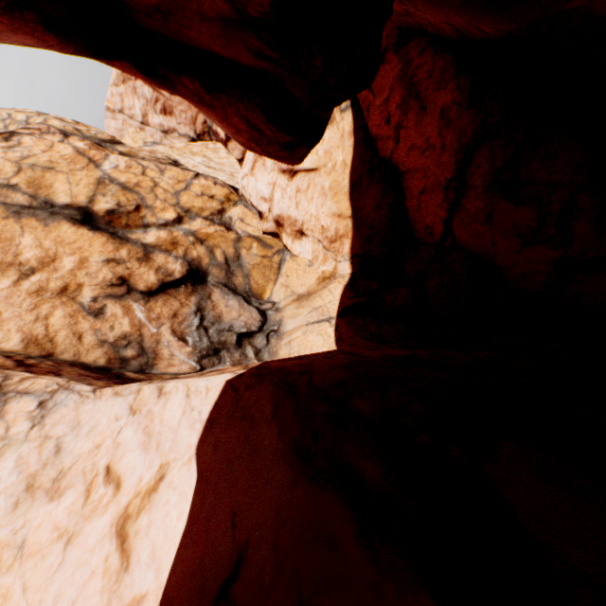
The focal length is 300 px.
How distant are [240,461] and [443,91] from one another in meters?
11.5

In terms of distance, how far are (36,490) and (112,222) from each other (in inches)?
442

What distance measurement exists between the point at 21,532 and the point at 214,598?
4831mm

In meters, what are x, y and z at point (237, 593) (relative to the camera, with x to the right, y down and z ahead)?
(-0.71, 3.11, 3.25)

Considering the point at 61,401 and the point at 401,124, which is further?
the point at 401,124

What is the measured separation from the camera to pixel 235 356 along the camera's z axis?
45.2 feet

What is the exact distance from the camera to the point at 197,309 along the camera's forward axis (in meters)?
14.1

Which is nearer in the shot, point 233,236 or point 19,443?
point 19,443

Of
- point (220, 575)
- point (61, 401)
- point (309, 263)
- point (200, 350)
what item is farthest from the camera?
point (309, 263)

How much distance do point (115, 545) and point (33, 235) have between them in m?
13.2

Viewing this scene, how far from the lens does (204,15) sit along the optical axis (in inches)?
129

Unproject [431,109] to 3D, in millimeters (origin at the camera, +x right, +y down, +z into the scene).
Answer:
(4234, -6391, 10000)

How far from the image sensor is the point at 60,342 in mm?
11211

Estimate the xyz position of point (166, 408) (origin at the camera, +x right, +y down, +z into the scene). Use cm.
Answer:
(-267, 206, 591)

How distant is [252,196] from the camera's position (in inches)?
646

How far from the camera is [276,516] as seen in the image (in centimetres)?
351

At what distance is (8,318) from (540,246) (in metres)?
18.0

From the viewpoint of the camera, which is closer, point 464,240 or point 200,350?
point 464,240

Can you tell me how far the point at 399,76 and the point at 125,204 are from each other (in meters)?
12.8

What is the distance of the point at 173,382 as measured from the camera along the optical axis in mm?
6637

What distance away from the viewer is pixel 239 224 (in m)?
16.0

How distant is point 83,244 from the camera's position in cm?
1302

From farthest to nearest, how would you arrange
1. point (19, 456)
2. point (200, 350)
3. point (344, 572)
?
point (200, 350) → point (19, 456) → point (344, 572)
